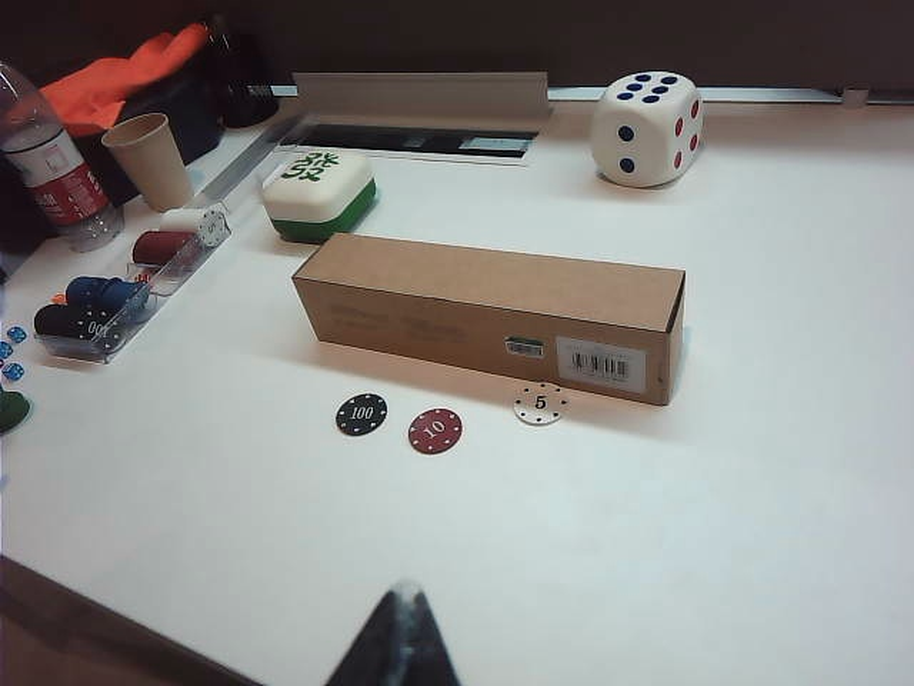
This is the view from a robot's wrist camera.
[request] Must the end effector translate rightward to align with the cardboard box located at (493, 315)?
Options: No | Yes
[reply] Yes
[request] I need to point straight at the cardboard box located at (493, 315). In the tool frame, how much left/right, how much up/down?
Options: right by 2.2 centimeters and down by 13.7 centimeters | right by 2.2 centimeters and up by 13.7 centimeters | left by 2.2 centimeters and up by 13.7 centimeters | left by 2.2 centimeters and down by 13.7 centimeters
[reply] right by 2.2 centimeters and down by 13.7 centimeters
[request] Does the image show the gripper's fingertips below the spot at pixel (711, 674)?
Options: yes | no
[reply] no
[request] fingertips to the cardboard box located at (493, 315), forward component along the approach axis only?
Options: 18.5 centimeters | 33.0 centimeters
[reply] 33.0 centimeters
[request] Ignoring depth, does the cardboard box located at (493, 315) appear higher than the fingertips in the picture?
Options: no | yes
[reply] yes
